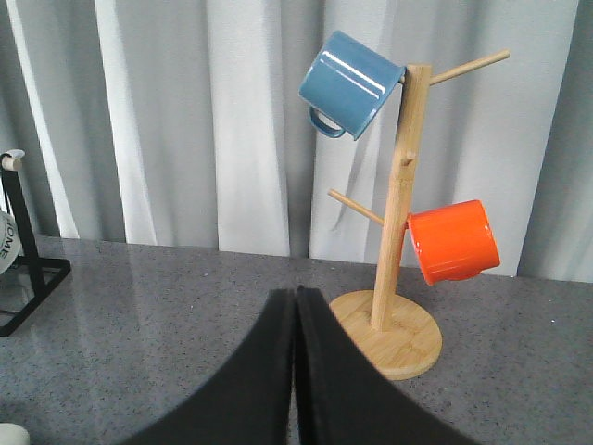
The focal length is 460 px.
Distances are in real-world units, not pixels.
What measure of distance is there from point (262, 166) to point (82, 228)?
29.6 centimetres

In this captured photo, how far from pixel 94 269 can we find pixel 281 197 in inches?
10.41

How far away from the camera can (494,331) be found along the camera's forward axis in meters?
0.52

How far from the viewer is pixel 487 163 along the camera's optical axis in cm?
54.6

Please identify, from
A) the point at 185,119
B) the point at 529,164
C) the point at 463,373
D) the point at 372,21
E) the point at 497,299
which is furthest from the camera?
the point at 185,119

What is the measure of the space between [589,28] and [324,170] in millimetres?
321

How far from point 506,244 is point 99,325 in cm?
50.1

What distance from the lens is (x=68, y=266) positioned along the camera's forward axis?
1.960 feet

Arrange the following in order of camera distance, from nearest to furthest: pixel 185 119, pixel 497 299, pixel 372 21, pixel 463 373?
pixel 463 373, pixel 372 21, pixel 497 299, pixel 185 119

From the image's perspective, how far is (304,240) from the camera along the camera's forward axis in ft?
2.15

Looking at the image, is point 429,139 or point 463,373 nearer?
point 463,373

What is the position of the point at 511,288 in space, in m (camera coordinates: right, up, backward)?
(0.280, -0.098, -0.588)

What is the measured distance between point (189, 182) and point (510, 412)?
469 mm

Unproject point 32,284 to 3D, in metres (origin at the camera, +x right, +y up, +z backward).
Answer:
(-0.302, -0.084, -0.534)

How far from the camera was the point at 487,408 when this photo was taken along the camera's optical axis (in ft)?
1.38

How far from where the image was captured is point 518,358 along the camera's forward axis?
480 mm

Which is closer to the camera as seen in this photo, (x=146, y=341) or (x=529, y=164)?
(x=146, y=341)

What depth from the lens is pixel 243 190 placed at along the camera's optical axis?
61.4 centimetres

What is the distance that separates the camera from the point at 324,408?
2.54 inches

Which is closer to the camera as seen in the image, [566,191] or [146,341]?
[146,341]

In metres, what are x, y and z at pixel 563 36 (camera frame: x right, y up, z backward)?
(0.273, 0.177, -0.465)

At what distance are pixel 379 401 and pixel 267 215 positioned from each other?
558 mm

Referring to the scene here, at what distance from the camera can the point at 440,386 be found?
1.453 ft
